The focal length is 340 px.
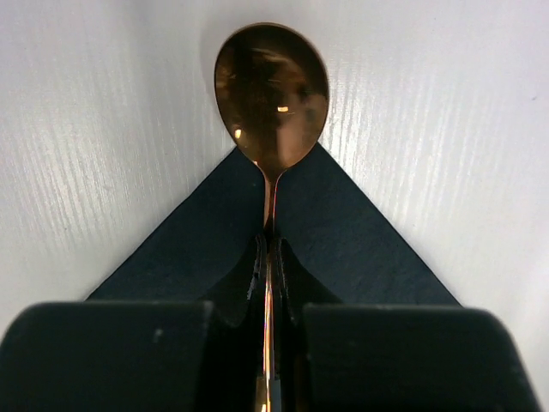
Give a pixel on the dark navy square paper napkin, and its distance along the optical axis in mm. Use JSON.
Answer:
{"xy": [360, 249], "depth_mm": 162}

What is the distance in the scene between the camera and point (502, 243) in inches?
6.94

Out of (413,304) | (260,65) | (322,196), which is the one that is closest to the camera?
(260,65)

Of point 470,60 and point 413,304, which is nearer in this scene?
point 470,60

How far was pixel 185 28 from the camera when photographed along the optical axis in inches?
4.50

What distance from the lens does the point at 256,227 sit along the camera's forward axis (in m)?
0.149

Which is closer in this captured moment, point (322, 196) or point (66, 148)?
point (66, 148)

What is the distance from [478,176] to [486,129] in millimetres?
22

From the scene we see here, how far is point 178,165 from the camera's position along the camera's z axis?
0.133 meters

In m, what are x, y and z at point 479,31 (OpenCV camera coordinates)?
(0.080, -0.069, 0.130)

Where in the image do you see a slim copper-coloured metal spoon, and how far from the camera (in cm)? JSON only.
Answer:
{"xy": [271, 94], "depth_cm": 11.8}

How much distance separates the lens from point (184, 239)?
0.478ft

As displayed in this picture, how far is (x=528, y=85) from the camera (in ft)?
0.467

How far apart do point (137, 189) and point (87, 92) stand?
0.128 feet

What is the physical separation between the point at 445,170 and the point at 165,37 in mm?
128

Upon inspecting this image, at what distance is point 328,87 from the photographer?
0.120 meters

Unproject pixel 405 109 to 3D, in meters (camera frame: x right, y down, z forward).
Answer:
(0.054, -0.041, 0.138)

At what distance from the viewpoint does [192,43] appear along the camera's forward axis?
116 millimetres

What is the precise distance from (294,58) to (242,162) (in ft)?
0.144
